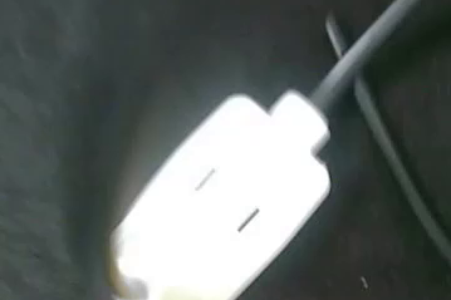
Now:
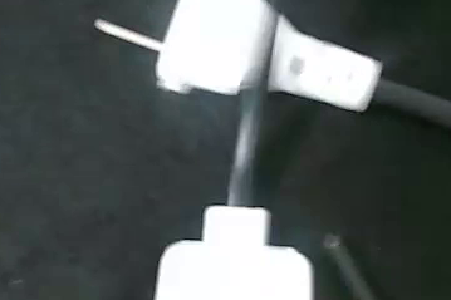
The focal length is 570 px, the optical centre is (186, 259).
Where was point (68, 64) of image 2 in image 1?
out of view
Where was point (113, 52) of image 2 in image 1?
out of view
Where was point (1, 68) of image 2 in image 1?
out of view
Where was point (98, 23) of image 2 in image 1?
out of view
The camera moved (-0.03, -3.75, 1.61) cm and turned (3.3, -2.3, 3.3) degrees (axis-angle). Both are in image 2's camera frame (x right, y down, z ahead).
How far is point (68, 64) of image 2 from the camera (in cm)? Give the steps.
Match in image 1: out of view, so can't triangulate
Depth ~ 12.0 cm
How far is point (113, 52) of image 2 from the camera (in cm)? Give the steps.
Match in image 1: out of view, so can't triangulate
Depth ~ 11.8 cm
